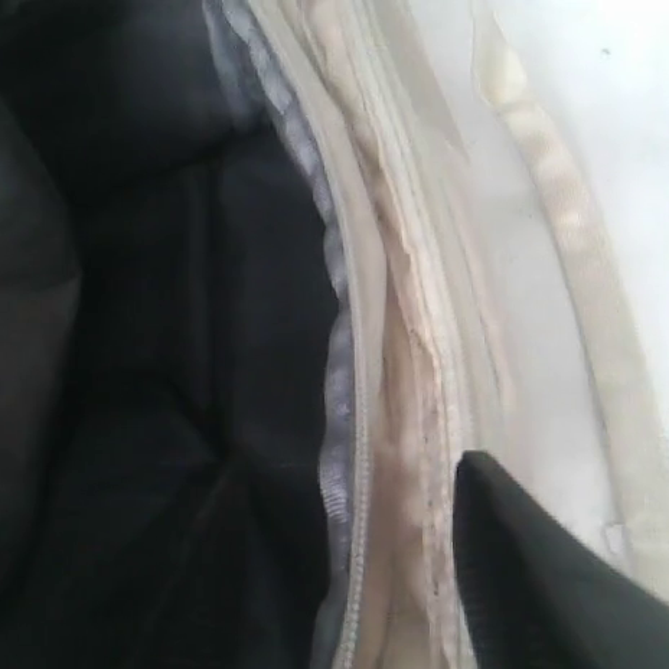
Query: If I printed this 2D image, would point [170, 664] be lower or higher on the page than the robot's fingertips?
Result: lower
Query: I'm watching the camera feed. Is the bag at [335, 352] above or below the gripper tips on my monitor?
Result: above
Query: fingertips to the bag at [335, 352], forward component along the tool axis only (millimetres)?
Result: 48 mm
